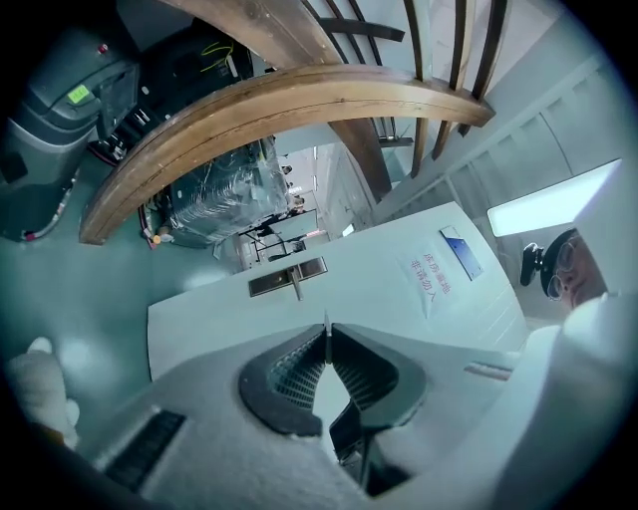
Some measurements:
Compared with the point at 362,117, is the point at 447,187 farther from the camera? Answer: yep
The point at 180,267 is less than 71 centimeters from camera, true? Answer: nope
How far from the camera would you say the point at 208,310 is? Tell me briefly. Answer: That's 56.1 centimeters.
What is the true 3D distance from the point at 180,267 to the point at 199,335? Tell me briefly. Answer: Roughly 88.9 centimeters.
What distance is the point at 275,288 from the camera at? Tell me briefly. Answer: The depth is 57.9 centimeters.
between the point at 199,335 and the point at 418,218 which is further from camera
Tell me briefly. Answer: the point at 418,218
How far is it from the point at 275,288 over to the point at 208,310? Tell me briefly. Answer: About 34.1 centimeters, straight-line.
